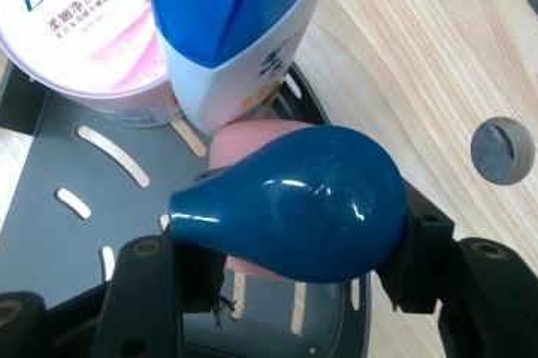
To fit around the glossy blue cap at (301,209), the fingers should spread 35 mm.
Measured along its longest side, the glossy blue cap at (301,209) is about 58 mm.
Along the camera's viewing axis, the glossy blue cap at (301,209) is 74 mm out.
